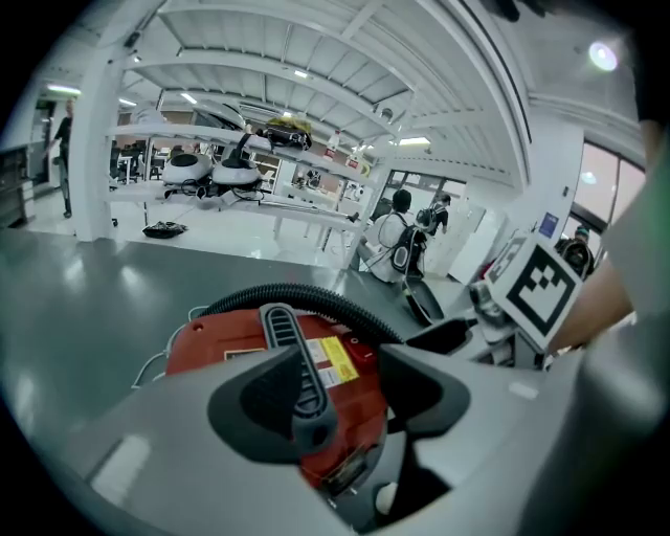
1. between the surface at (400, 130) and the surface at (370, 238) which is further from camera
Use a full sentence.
Of the surface at (400, 130) and the surface at (370, 238), the camera is farther from the surface at (370, 238).
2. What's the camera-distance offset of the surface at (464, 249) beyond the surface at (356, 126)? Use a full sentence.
The distance from the camera to the surface at (464, 249) exceeds that to the surface at (356, 126) by 1.76 m.
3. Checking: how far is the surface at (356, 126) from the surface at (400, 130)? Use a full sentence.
The Euclidean distance from the surface at (356, 126) to the surface at (400, 130) measures 0.38 m.
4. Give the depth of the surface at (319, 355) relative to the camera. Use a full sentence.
From the viewpoint of this photo, the surface at (319, 355) is 0.17 m away.
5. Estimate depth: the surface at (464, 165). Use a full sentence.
Looking through the camera, the surface at (464, 165) is about 3.05 m away.
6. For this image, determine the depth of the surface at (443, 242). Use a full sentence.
The camera is separated from the surface at (443, 242) by 3.20 m.
